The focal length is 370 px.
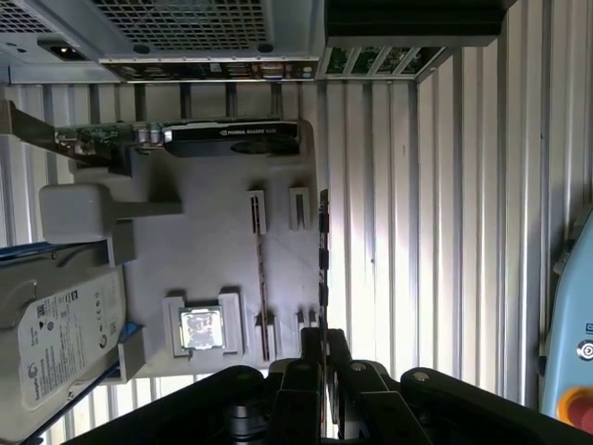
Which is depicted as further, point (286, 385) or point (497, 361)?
point (497, 361)

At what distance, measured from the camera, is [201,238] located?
315 millimetres

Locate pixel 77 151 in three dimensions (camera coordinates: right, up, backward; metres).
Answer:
(-0.151, 0.052, -0.250)

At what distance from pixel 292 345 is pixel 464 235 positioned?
182mm

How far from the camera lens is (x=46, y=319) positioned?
0.22 m

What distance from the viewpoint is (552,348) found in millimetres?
305

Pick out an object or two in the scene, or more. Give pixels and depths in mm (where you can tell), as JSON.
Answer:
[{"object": "graphics card", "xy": [232, 138], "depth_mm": 241}, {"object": "fixture", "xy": [205, 241], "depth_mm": 316}, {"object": "ram", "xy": [323, 251]}]

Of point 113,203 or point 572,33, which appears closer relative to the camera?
point 113,203

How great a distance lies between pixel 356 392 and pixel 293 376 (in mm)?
21

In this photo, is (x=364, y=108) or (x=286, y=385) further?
(x=364, y=108)

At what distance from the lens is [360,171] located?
318mm

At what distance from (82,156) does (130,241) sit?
82 millimetres

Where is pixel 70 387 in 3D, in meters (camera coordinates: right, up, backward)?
(-0.149, -0.106, -0.239)

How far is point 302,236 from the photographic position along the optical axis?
1.041 ft

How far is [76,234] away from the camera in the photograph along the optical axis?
0.586 feet

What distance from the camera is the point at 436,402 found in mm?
100

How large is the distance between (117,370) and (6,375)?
0.11 meters

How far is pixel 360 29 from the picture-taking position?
181mm
